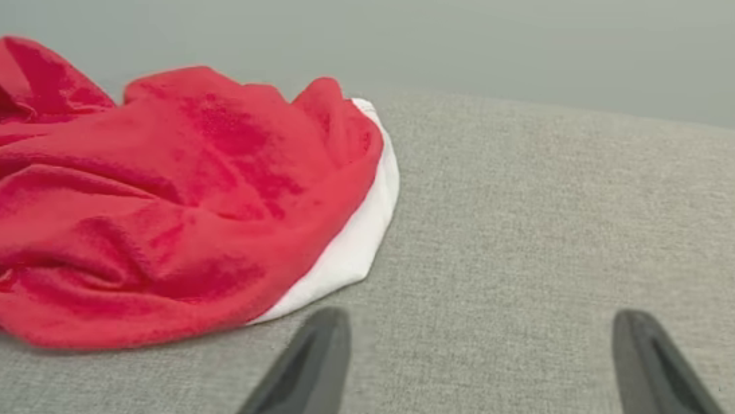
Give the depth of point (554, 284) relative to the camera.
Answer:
0.268 m
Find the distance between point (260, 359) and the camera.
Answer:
0.237 m
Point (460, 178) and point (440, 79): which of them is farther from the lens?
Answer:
point (440, 79)
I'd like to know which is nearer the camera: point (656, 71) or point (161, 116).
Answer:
point (161, 116)
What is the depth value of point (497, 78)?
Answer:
0.776 m
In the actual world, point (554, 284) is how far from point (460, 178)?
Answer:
0.097 m
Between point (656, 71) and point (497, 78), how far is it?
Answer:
0.181 m
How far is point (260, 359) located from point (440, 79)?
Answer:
0.599 m
